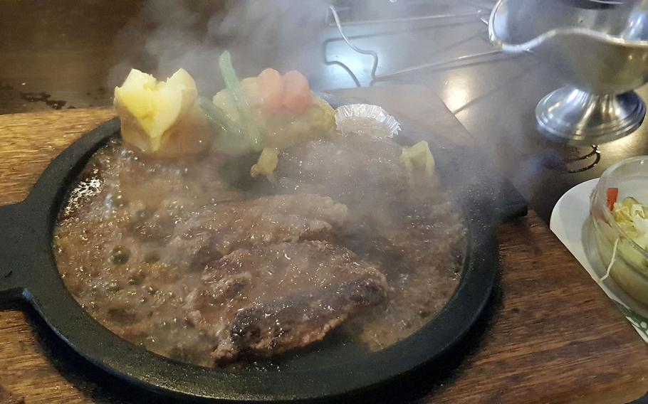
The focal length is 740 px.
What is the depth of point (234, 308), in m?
0.378
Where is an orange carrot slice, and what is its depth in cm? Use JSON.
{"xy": [270, 90], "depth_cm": 46.7}
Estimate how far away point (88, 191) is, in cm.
44.7
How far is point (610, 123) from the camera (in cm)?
60.5
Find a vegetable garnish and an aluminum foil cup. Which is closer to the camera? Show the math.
Vegetable garnish: pixel (240, 101), depth ≈ 46.5 cm
Aluminum foil cup: pixel (366, 121), depth ≈ 51.7 cm
Comparison: 46.5 < 51.7
Closer to the camera: vegetable garnish
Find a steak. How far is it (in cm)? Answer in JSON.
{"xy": [283, 296], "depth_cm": 38.0}
